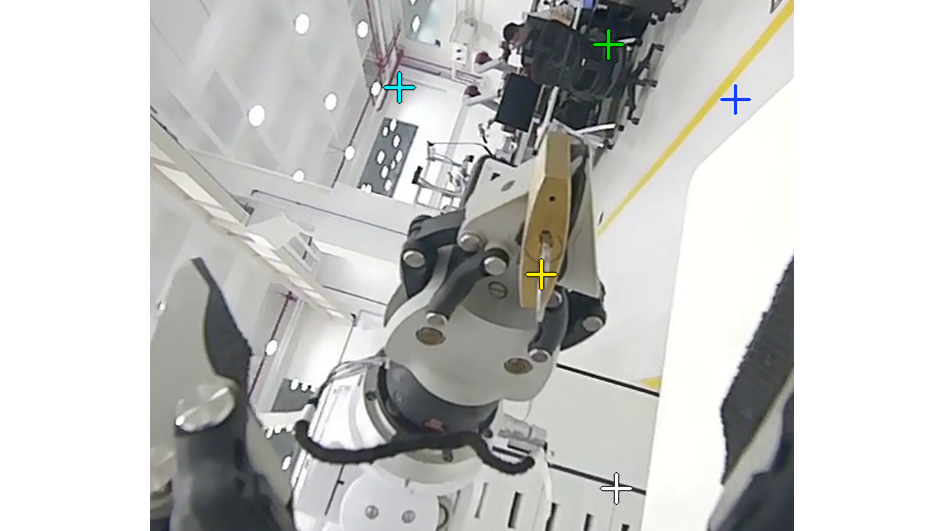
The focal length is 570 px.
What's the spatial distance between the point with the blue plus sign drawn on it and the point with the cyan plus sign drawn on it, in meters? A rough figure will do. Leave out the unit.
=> 5.7
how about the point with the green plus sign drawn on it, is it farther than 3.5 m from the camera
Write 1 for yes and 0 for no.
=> 1
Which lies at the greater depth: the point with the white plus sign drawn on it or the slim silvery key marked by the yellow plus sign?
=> point with the white plus sign drawn on it
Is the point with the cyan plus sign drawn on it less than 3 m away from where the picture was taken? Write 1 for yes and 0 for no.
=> 0
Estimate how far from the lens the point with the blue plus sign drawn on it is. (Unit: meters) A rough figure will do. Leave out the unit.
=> 2.7
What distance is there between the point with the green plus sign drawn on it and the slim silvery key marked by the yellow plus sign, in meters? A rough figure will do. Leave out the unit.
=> 5.0
